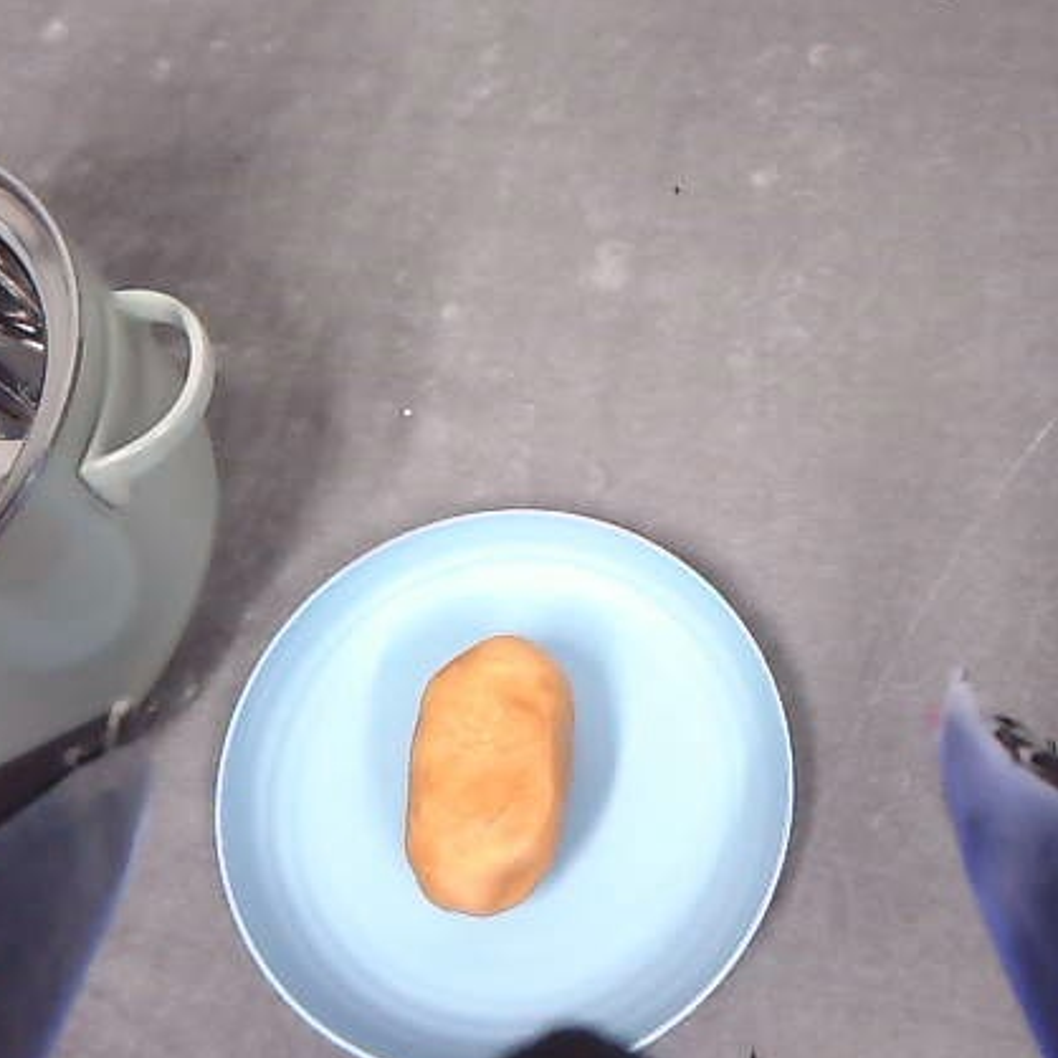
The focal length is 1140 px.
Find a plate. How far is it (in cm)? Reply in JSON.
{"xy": [649, 904], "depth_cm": 38.7}
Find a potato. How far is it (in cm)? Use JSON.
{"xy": [492, 747], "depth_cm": 36.2}
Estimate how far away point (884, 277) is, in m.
0.503
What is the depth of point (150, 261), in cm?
55.7
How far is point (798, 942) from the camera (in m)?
0.381
